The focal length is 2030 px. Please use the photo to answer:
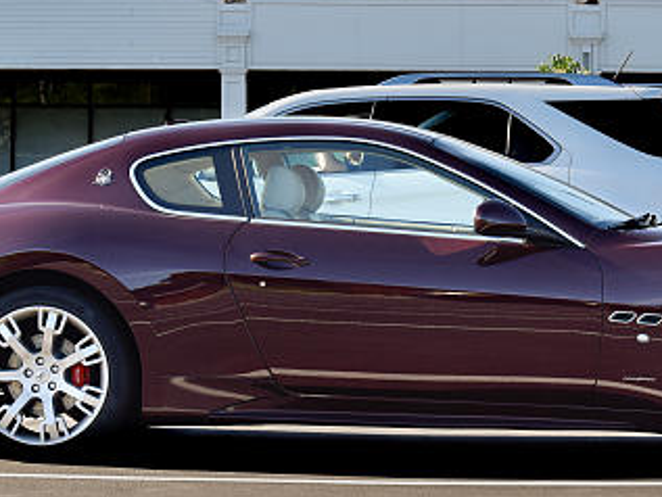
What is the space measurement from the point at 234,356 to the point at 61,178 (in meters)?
1.19

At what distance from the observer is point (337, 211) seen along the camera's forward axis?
870 cm

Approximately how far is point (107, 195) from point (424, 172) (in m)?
1.39

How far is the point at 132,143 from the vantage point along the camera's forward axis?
29.8 ft

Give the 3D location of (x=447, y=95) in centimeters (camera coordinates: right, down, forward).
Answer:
(72, -95, 1250)

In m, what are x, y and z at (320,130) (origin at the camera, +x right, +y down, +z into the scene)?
(-0.05, -0.52, 8.90)

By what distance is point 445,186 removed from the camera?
866 centimetres

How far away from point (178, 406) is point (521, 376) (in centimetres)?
146

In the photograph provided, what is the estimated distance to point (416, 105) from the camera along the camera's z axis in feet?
41.7

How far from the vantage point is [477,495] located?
7.97 meters

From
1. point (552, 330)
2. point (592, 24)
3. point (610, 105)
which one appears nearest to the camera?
point (552, 330)

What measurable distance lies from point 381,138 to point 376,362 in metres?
1.02

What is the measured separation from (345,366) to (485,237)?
31.2 inches

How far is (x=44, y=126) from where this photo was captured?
1602 inches

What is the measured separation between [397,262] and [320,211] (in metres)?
0.47

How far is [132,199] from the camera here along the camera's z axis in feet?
29.2

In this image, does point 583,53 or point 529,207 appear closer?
point 529,207

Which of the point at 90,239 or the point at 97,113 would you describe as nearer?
the point at 90,239

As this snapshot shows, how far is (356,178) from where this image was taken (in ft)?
28.5

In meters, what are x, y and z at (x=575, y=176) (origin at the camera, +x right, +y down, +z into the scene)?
(1.45, -0.43, 12.03)

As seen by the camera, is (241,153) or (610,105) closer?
(241,153)

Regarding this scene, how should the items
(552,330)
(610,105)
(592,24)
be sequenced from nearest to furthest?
(552,330)
(610,105)
(592,24)

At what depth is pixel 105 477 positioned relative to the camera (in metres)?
8.47
